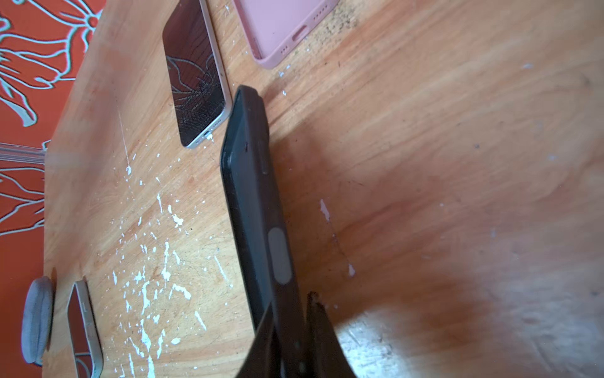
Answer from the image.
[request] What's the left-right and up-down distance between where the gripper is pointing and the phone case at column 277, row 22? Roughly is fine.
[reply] The offset is 1 centimeter left and 11 centimeters up.
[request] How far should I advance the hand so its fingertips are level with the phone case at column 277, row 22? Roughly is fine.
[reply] 12 centimeters or so.
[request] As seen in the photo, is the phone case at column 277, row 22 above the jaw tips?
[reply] Yes.
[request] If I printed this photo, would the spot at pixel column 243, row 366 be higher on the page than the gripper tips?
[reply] No.
